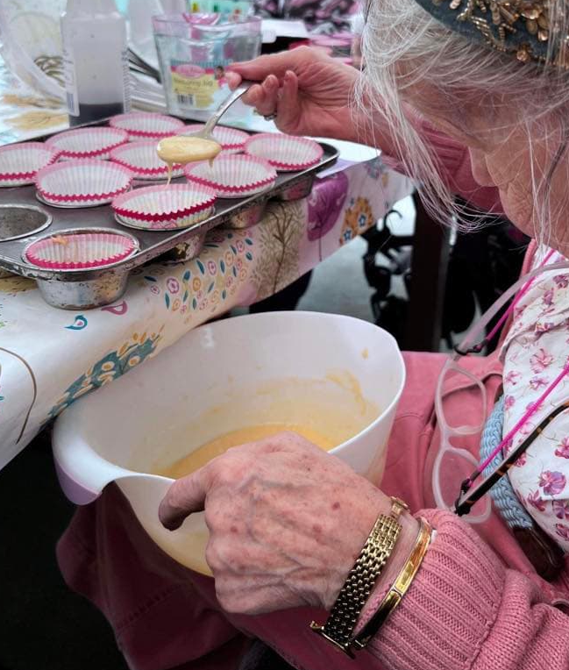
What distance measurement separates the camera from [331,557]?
57 cm

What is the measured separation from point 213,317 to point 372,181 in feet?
1.43

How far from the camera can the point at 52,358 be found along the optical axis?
0.61 m

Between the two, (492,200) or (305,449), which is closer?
(305,449)

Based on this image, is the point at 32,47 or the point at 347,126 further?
the point at 32,47

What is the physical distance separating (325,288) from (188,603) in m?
1.85

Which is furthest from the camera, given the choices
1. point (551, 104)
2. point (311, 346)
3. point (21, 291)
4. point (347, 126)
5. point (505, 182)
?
point (347, 126)

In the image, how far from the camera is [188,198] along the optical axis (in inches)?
32.0

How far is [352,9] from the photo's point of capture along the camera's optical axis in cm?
212

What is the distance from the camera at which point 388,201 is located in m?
1.22

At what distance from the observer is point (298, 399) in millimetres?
893

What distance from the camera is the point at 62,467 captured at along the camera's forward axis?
0.59 metres

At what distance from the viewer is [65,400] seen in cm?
64

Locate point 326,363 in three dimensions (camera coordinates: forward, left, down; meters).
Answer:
(0.86, -0.05, 0.04)

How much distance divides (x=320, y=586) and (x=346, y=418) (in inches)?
12.7

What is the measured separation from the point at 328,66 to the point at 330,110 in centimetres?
6

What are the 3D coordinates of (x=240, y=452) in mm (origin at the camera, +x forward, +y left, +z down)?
(595, 37, 99)

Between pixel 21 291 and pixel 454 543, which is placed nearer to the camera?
pixel 454 543

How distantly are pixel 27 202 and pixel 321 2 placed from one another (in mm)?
1783

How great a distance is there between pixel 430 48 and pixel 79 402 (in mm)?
436

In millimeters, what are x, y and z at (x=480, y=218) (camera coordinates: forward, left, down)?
(939, -262, -156)

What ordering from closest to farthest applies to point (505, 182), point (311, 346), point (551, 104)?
point (551, 104) < point (505, 182) < point (311, 346)

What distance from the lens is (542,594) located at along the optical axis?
0.63 metres
